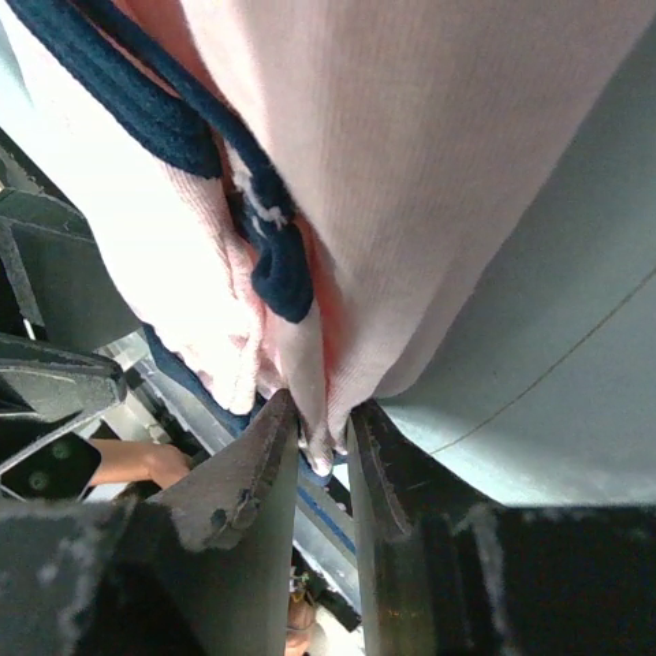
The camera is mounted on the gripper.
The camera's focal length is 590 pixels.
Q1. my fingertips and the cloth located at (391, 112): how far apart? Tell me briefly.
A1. About 0.101 m.

